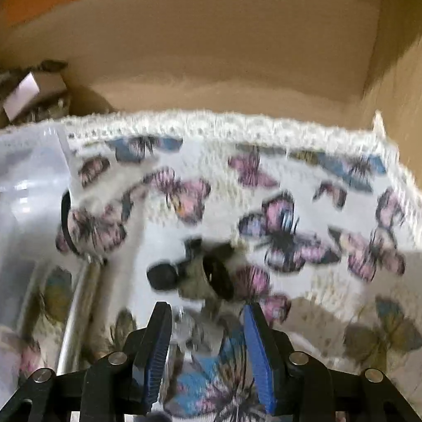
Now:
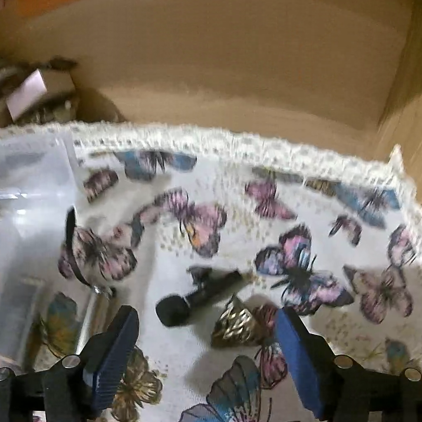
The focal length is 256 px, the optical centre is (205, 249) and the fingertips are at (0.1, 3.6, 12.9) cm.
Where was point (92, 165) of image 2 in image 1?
[85, 154]
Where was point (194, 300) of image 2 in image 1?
[184, 267]
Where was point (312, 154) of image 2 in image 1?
[295, 127]
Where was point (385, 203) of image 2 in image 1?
[372, 169]
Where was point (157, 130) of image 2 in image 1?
[144, 117]
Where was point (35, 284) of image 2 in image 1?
[33, 261]
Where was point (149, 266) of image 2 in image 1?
[138, 236]
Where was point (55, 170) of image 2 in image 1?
[51, 162]
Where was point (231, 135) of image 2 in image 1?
[214, 116]
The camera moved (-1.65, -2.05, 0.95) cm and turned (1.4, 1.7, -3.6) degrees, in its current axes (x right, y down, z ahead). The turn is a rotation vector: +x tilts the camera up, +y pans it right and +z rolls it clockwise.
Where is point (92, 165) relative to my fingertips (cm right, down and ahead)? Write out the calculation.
Match in image 1: (85, 154)
Lens distortion: too large to triangulate
Depth by eye: about 23.4 cm
Right of the camera: about -11.6 cm
Down from the camera: about -8.6 cm
From the fingertips = (right, down, depth) - fingertips = (-11.6, -8.6, 23.4) - (0.1, 3.6, 12.9) = (-11.7, -12.2, 10.5) cm
Would the fingertips close on that exact spot? no
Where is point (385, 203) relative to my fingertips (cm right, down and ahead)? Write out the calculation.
Match in image 1: (372, 169)
Lens distortion: too large to triangulate
Depth by eye: about 22.7 cm
Right of the camera: about 19.8 cm
Down from the camera: about -5.1 cm
From the fingertips = (right, down, depth) - fingertips = (19.8, -5.1, 22.7) - (0.1, 3.6, 12.9) = (19.7, -8.7, 9.8) cm
Would the fingertips close on that exact spot? no
